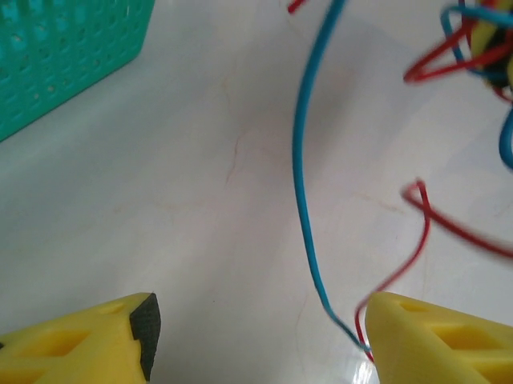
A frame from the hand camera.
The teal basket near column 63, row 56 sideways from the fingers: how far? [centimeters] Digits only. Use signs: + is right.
-10.1
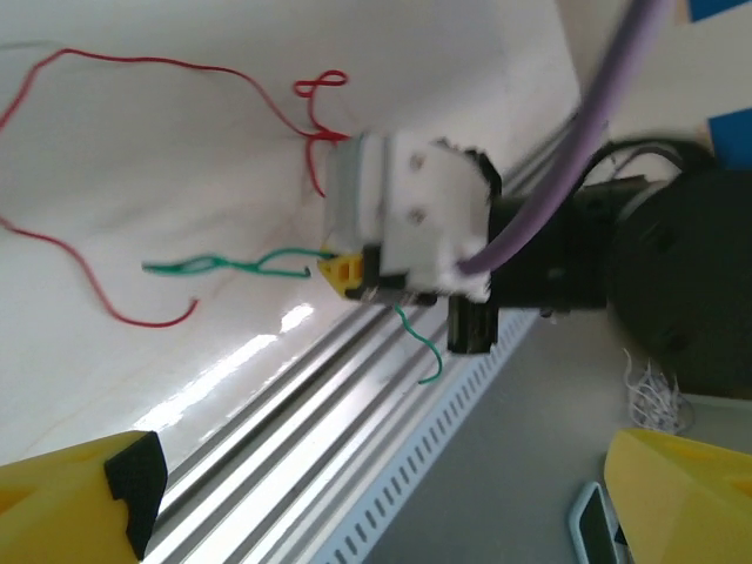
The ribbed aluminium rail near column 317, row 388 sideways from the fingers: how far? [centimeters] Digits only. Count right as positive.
-4.3
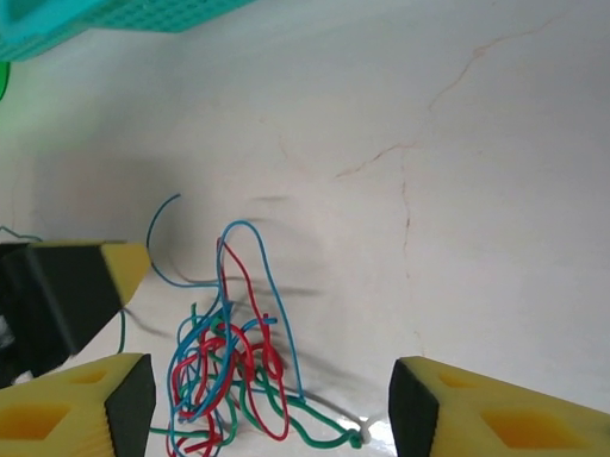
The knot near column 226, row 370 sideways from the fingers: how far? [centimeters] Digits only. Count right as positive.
-2.3
